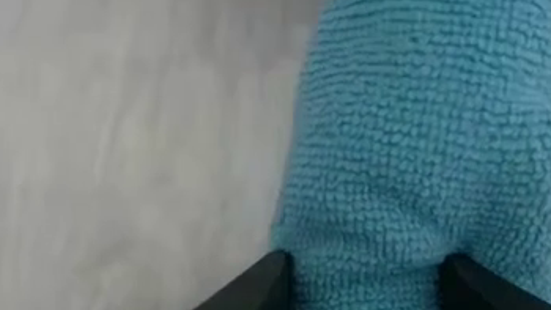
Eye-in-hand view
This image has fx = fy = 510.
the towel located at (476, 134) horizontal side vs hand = right
